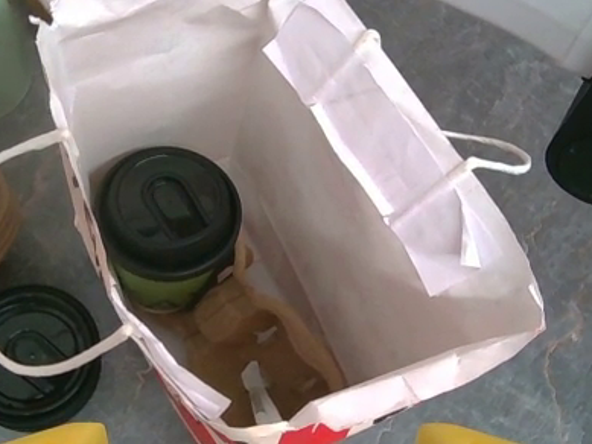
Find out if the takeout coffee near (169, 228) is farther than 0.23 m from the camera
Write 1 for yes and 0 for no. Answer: 1
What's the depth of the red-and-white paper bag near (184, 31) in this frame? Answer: 30 cm.
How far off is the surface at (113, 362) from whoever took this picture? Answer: 44 cm.
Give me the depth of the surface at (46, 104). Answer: 51 cm.
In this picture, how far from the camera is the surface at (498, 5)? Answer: 32 cm.
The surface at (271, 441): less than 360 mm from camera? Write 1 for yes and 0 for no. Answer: 1
